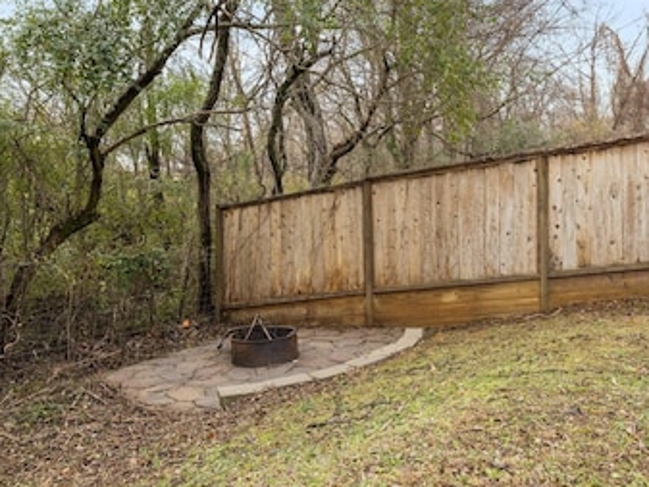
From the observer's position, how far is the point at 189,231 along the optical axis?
6.54 m

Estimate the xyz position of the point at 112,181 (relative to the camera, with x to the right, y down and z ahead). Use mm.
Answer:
(-2078, -617, 5875)

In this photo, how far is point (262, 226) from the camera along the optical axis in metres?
6.44

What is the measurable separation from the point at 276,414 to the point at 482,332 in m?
2.02

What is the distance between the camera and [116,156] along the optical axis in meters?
6.04

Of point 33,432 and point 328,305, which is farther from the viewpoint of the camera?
point 328,305

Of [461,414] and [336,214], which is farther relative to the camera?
[336,214]

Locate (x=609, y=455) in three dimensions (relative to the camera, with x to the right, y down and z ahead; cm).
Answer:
(92, 67, 199)

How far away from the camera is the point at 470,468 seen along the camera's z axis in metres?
2.00

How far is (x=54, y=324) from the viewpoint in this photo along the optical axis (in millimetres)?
5271

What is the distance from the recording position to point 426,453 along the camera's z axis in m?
2.16

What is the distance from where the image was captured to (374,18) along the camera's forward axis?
5.03 metres

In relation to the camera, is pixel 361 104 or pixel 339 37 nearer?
pixel 339 37

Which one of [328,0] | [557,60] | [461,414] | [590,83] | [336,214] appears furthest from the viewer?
[590,83]

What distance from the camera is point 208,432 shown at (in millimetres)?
3441

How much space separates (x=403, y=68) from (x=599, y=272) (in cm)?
256

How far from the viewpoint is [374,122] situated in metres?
6.99

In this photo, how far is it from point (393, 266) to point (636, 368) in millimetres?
2922

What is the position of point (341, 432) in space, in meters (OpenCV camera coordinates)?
(0.08, 0.85, 2.85)

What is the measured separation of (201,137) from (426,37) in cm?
261

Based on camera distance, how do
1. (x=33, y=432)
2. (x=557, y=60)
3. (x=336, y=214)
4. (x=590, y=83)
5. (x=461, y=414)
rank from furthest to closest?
(x=590, y=83), (x=557, y=60), (x=336, y=214), (x=33, y=432), (x=461, y=414)

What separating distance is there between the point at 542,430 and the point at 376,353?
2504 mm

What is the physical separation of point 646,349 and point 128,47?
392 cm
